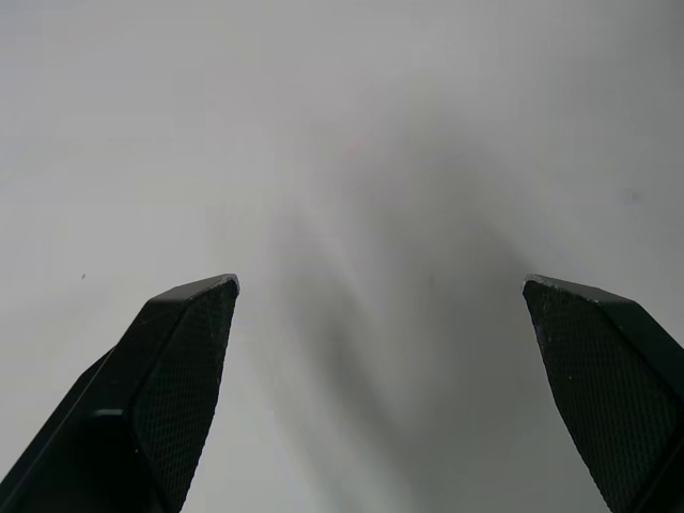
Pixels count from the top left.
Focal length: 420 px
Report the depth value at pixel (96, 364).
Depth: 2.5 inches.
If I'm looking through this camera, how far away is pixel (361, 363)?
Approximately 6.3 inches.
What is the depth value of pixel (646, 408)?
Somewhere near 2.4 inches.
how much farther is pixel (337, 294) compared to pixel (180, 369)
Depth difference is 4.0 inches.
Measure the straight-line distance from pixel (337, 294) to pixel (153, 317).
Around 4.1 inches, point to point.
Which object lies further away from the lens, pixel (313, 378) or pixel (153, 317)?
Pixel (313, 378) is the farther one.
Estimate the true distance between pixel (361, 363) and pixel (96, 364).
About 4.3 inches apart.
